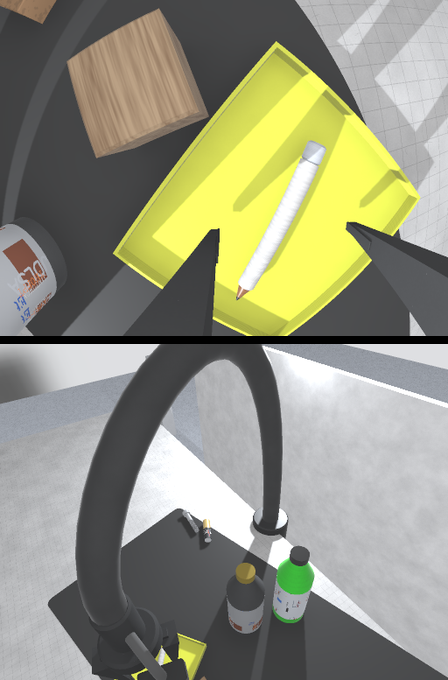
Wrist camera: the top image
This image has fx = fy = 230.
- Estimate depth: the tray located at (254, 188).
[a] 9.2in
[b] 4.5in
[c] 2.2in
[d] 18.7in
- b
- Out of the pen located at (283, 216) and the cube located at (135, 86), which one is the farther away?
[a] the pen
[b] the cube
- a
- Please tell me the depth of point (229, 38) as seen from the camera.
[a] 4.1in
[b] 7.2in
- a
